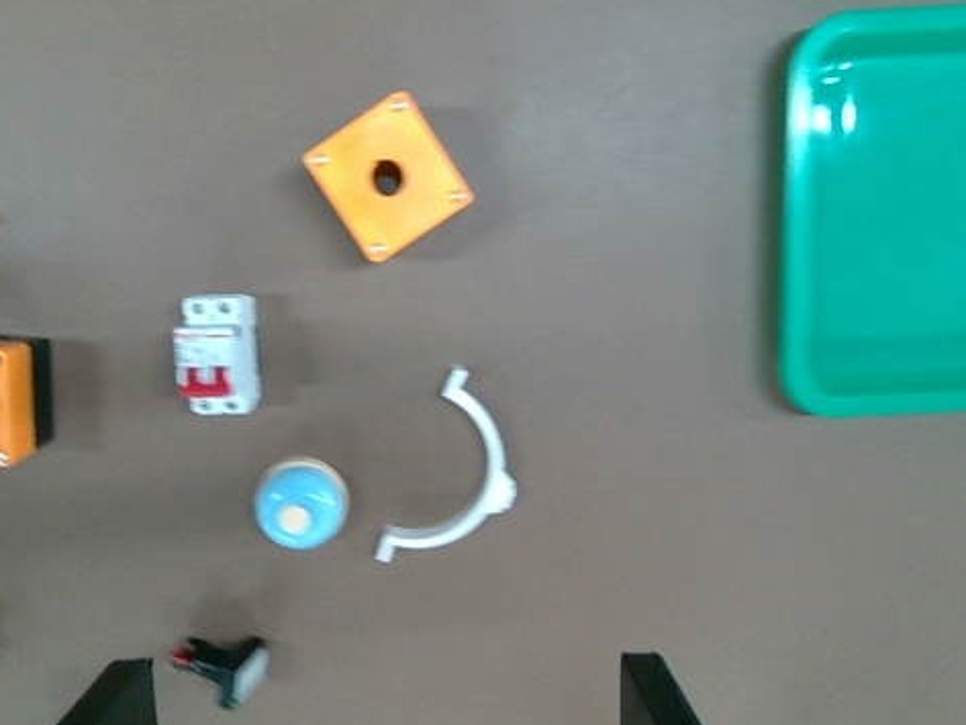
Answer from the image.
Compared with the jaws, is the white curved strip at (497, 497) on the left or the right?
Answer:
Right, I think.
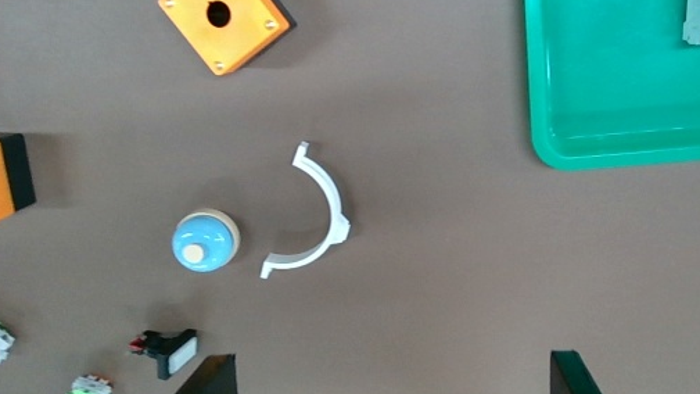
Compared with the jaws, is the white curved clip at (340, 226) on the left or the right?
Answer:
Left, I think.
